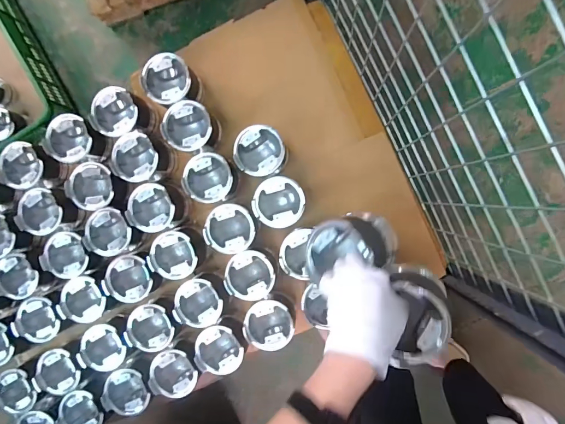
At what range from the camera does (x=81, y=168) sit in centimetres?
72.6

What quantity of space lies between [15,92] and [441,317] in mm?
1396

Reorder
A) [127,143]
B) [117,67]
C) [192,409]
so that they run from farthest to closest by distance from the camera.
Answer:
[192,409], [117,67], [127,143]

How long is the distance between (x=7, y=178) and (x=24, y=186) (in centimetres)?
3.2

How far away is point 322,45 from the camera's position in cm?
75.6

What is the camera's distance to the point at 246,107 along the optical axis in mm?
786

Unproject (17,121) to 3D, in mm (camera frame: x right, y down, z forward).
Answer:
(-846, -290, 1112)

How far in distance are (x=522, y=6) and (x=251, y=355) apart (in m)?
1.301

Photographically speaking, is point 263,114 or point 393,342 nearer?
point 393,342

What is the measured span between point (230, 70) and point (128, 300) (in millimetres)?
561

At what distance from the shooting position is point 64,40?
1126 mm

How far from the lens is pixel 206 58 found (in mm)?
787

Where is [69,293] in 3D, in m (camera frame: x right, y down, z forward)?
(-0.446, 0.171, 0.730)

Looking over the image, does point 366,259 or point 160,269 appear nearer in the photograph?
point 366,259

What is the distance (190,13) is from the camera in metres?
1.100

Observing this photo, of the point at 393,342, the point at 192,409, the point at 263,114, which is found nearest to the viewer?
the point at 393,342

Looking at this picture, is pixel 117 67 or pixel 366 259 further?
pixel 117 67

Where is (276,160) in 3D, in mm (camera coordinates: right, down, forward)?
(-11, -102, 686)

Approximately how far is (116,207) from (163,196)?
0.097m

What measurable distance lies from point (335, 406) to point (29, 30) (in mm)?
1410

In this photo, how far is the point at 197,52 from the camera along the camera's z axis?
0.787m

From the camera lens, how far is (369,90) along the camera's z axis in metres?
0.721

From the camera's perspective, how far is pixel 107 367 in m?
0.741
